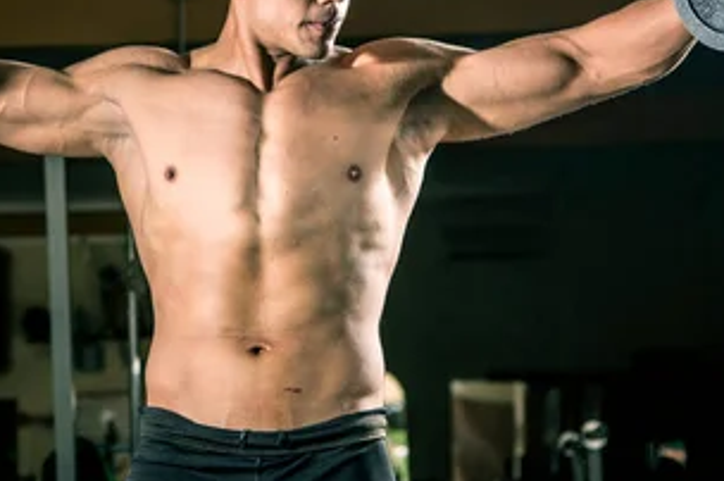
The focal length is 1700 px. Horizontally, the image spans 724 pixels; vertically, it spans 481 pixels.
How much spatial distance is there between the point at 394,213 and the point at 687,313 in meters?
12.4

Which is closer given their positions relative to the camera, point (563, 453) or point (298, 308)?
point (298, 308)

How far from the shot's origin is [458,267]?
1511cm

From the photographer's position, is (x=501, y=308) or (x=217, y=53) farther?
(x=501, y=308)

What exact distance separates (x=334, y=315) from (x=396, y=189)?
8.9 inches

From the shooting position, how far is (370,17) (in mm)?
7815

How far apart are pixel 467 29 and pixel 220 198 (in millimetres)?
5625

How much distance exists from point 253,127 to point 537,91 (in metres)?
0.41

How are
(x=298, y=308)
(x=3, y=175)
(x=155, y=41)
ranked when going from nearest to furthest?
(x=298, y=308), (x=155, y=41), (x=3, y=175)

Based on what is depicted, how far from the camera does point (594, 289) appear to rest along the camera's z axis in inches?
584

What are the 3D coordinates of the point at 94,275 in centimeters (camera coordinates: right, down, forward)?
(-260, 34, 1640)

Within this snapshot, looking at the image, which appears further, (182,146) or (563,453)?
(563,453)

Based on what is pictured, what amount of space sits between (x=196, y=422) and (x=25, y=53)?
7117mm

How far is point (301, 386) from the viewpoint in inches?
90.6

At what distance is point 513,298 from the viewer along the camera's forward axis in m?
15.0

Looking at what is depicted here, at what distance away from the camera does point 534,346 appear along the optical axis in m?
14.8

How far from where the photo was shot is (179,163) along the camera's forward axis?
7.84 ft

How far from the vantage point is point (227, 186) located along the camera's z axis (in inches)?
92.9

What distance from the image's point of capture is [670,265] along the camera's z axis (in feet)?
48.0

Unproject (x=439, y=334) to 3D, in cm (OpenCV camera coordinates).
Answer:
(67, 82, 1495)

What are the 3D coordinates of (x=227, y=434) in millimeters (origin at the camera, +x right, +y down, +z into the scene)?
(-180, 259, 2273)

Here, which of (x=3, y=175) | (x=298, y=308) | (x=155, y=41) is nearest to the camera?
(x=298, y=308)

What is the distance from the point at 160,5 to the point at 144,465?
18.4ft
